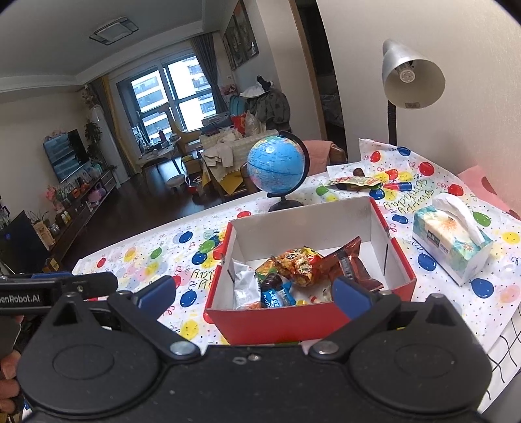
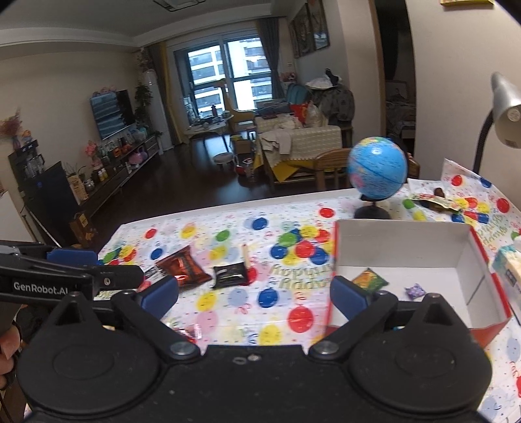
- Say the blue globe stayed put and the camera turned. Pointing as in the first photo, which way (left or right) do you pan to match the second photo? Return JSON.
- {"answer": "left"}
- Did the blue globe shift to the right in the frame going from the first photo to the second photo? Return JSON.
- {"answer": "yes"}
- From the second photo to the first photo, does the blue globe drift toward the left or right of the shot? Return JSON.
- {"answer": "left"}
